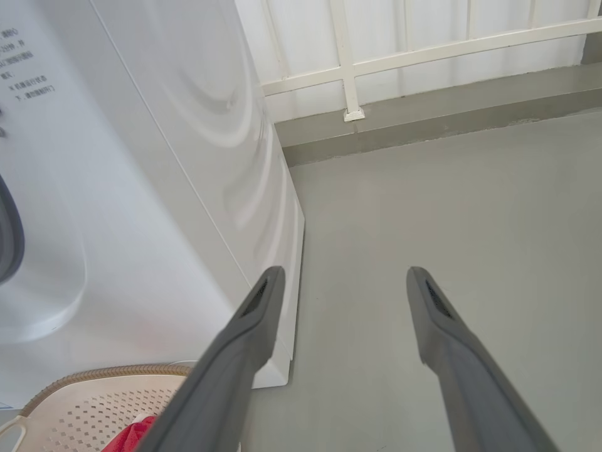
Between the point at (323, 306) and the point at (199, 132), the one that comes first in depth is the point at (199, 132).
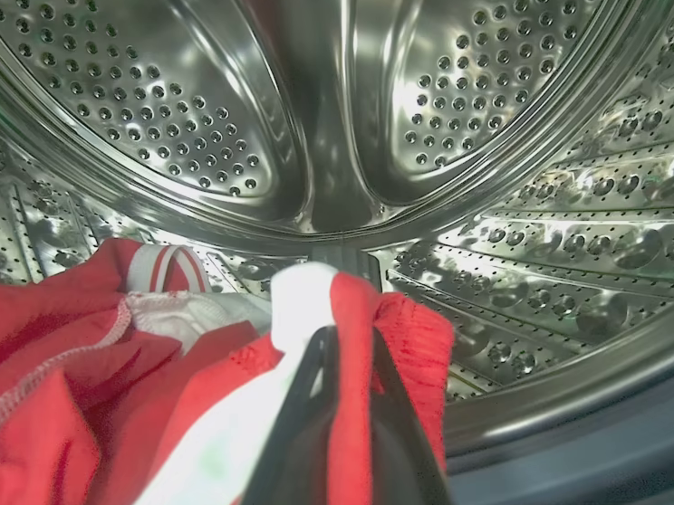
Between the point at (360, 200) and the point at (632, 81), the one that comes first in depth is the point at (632, 81).
